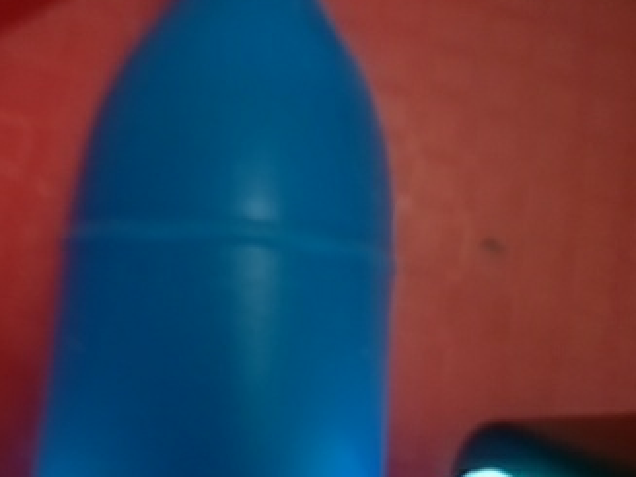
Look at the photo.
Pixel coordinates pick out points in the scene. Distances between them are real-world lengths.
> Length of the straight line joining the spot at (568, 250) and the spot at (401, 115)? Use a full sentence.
From the spot at (568, 250) to the spot at (401, 115) it is 37 millimeters.
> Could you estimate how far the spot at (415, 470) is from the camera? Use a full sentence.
Along the camera's viewing axis, the spot at (415, 470) is 104 millimeters out.
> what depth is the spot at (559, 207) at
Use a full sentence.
In this image, the depth of the spot at (559, 207) is roughly 118 millimeters.
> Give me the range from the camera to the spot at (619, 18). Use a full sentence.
The depth of the spot at (619, 18) is 127 millimeters.
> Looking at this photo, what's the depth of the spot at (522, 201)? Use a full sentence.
The depth of the spot at (522, 201) is 116 millimeters.
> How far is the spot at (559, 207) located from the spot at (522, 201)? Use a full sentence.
The real-world distance between the spot at (559, 207) and the spot at (522, 201) is approximately 7 millimeters.
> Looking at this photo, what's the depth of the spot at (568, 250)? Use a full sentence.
From where the picture was taken, the spot at (568, 250) is about 117 millimeters away.
